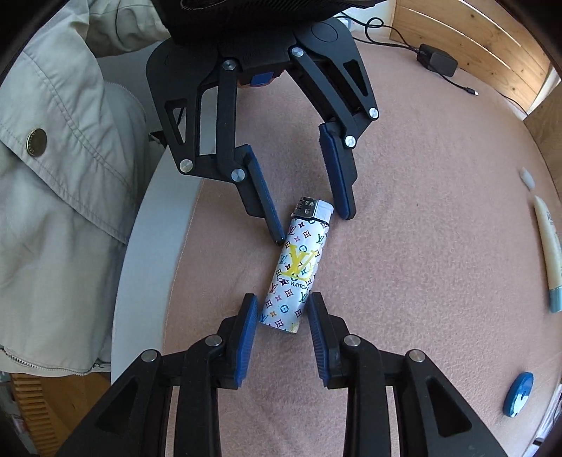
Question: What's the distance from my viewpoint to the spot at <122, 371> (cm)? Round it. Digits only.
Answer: 11

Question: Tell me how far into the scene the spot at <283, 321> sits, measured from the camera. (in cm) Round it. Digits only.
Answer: 11

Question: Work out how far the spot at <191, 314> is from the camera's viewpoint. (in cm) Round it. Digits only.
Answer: 12

